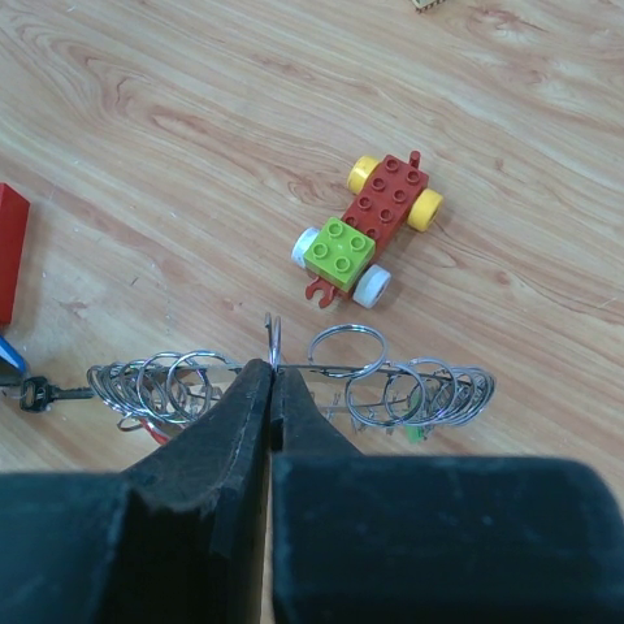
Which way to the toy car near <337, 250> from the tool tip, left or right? right
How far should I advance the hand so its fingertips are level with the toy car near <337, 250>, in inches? 6.3
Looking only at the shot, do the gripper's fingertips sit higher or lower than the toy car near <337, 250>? lower
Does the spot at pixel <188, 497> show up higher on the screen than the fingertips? no
